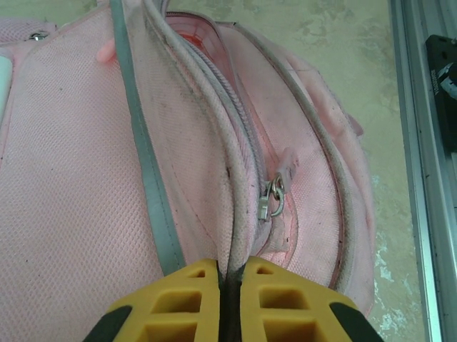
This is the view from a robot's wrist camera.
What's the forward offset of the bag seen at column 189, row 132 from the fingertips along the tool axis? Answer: Approximately 0.03 meters.
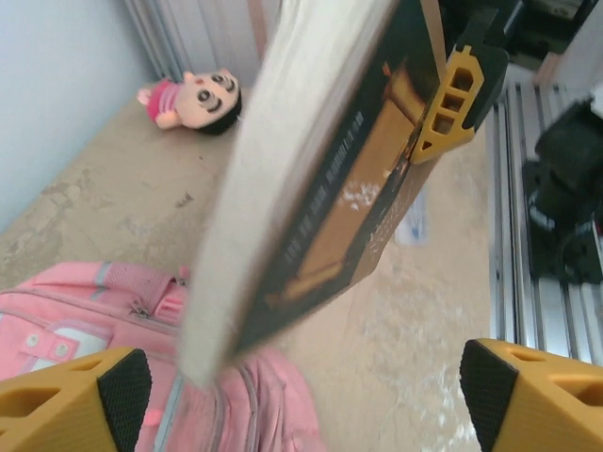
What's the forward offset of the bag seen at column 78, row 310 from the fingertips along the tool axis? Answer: Approximately 0.25 meters.
